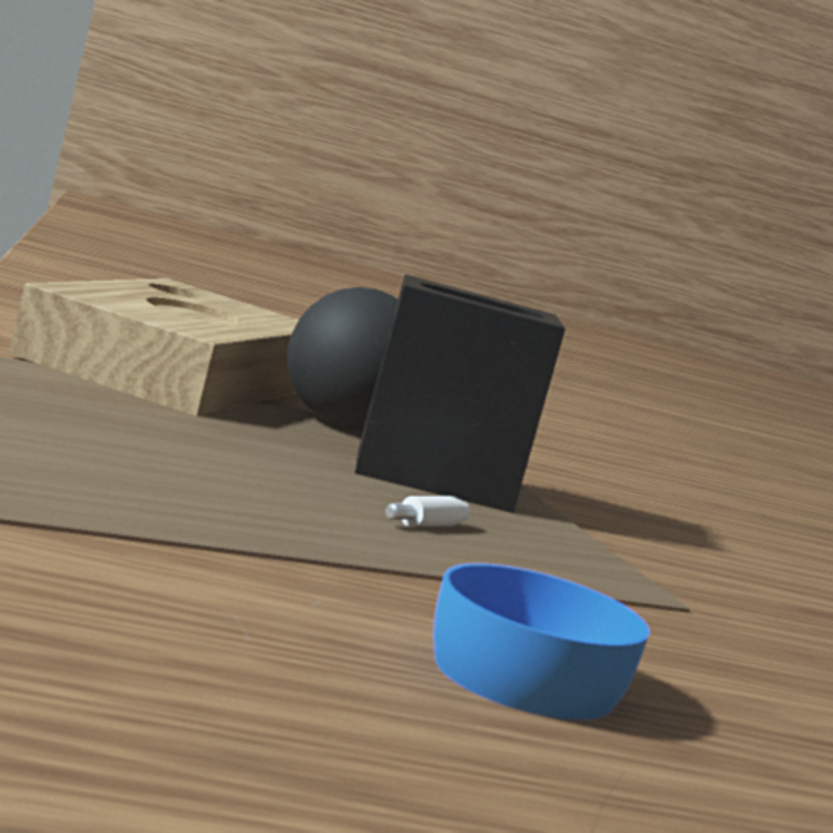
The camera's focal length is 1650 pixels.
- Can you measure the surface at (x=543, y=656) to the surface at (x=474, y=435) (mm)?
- 215 millimetres.
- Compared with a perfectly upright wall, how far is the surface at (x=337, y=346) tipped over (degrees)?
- 13 deg.
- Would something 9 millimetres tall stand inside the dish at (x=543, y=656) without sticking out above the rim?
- Yes.
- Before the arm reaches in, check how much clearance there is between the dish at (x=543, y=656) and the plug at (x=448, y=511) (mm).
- 96 millimetres.
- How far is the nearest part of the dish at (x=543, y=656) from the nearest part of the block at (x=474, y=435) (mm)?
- 157 millimetres.
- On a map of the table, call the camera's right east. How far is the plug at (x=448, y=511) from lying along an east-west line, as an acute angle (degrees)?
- 46 deg.
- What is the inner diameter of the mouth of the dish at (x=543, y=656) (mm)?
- 55 millimetres.
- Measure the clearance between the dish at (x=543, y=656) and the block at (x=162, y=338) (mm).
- 218 millimetres.
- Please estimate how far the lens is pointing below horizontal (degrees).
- 10 deg.
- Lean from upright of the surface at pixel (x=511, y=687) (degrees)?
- 14 deg.
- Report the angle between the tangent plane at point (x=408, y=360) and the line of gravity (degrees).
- 0 deg.
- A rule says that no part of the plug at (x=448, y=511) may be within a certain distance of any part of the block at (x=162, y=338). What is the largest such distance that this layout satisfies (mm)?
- 118 millimetres.
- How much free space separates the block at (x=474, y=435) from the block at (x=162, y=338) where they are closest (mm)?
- 58 millimetres.
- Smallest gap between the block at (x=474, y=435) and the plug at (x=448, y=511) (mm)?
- 37 millimetres.
